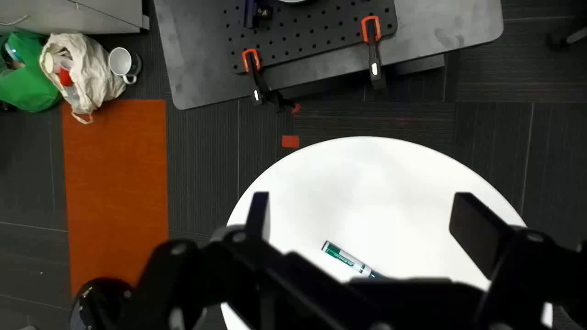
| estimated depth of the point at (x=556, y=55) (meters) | 1.09 |
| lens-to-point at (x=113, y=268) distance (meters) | 1.59 |
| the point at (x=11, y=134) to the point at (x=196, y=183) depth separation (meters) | 0.24 |
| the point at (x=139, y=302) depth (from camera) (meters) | 0.09 |
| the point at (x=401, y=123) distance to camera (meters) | 1.22 |
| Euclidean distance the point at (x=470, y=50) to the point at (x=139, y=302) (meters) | 1.31 |
